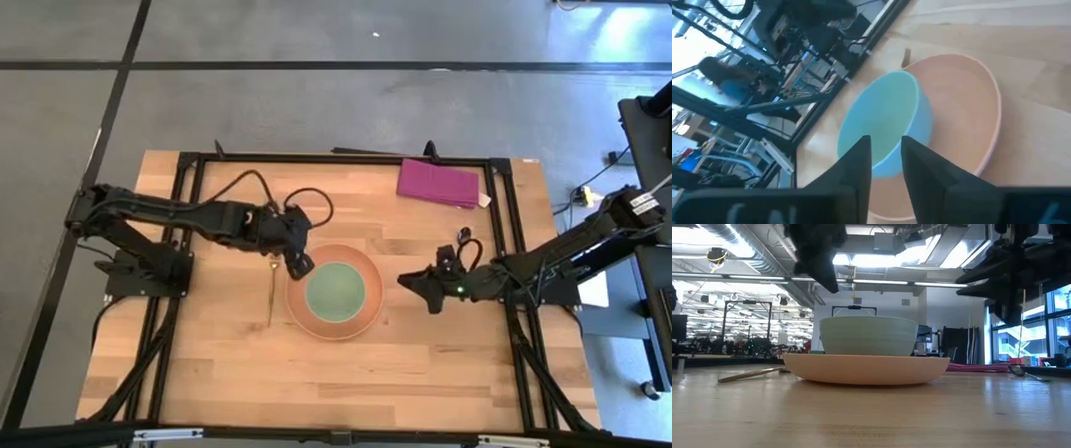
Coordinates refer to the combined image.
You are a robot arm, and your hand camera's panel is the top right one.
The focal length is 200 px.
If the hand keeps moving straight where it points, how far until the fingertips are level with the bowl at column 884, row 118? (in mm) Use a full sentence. Along the tool axis, the bowl at column 884, row 118 sits beyond the tool tip by 189 millimetres.
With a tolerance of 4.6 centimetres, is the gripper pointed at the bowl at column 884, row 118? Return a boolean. false
